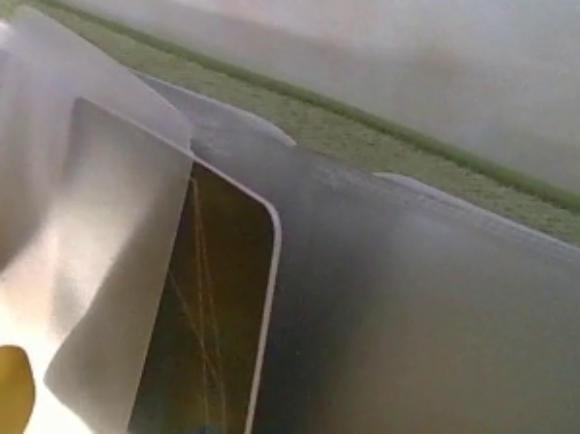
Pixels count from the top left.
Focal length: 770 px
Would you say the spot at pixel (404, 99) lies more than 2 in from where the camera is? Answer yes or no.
Yes

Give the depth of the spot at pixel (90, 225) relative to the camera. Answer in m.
Approximately 0.128 m

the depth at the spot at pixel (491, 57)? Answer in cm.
Approximately 9.3 cm

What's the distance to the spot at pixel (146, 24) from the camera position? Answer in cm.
Approximately 12.0 cm

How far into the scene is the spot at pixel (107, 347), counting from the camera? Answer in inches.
Approximately 5.0 in

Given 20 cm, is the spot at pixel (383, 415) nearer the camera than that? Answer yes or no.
Yes

